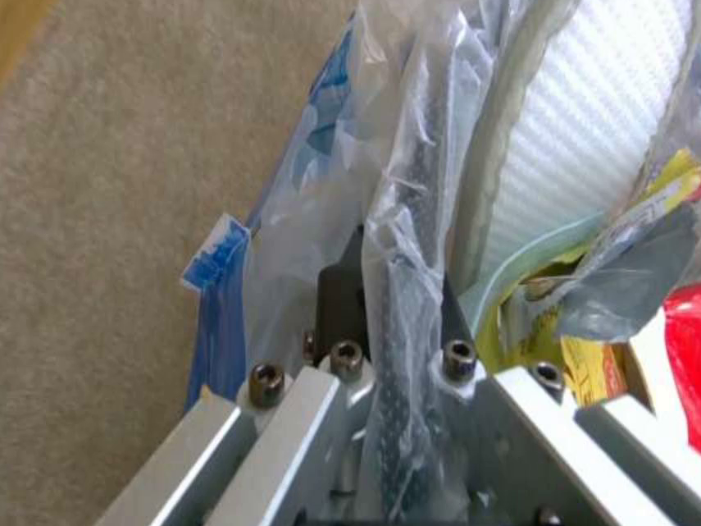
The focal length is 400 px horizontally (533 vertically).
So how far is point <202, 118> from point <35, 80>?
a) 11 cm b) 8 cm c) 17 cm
c
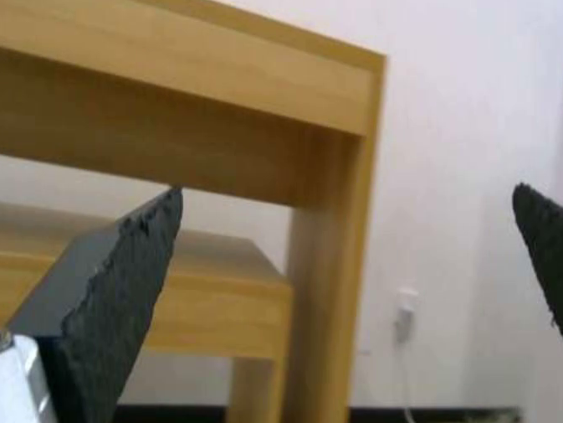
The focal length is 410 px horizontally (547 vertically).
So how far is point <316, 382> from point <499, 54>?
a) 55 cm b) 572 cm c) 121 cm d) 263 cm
c
